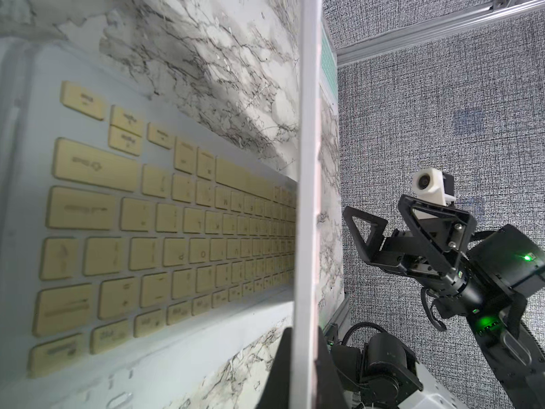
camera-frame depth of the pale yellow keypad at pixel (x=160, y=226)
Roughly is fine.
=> The depth is 5 in.
